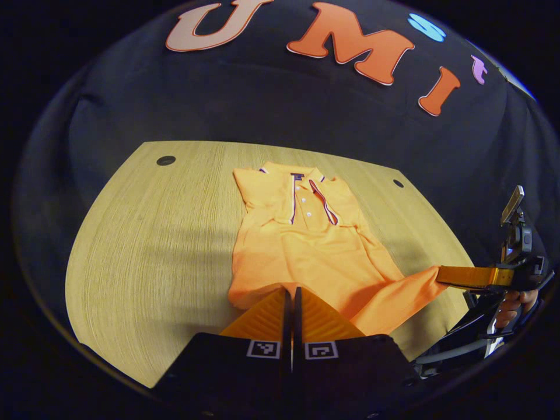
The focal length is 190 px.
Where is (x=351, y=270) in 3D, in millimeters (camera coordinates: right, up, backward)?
(135, -132, -320)

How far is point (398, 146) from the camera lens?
67.9cm

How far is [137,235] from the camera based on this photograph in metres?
0.27

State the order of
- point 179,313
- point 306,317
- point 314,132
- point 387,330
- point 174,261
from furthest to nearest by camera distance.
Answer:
point 314,132, point 174,261, point 179,313, point 387,330, point 306,317

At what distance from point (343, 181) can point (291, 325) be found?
51.7cm

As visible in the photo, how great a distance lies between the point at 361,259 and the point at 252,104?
1.880ft

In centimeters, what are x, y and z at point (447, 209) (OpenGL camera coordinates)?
(101.0, 1.2, -79.1)

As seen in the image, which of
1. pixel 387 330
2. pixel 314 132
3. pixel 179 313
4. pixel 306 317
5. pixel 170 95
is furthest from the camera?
pixel 314 132

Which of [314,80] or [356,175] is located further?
[356,175]

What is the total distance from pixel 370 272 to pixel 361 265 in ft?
0.08

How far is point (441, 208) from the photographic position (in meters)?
0.82

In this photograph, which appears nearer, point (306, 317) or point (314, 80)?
point (306, 317)

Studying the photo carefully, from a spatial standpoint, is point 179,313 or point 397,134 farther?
point 397,134

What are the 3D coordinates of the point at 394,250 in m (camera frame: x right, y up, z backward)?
(0.273, -0.111, -0.380)

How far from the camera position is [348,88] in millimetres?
453

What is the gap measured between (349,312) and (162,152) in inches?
26.42

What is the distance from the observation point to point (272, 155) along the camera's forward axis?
0.59 metres

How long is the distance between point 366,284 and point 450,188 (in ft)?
3.29

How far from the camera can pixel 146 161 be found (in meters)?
0.43

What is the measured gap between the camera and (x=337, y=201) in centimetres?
45.7

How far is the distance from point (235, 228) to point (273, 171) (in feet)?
0.77

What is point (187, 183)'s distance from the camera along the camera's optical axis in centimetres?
40.4

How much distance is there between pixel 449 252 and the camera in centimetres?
41.4
